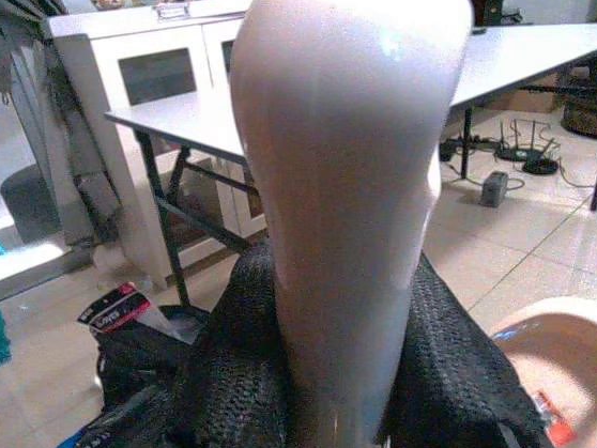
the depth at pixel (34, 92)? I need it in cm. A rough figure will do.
132 centimeters.
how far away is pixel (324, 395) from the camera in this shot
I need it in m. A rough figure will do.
0.06 meters.
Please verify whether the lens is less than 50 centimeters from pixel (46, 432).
No.
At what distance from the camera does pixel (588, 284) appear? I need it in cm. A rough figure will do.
123 centimeters.
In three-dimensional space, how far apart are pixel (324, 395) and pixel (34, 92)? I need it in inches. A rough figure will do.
61 inches.
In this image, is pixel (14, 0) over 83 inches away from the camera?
No.
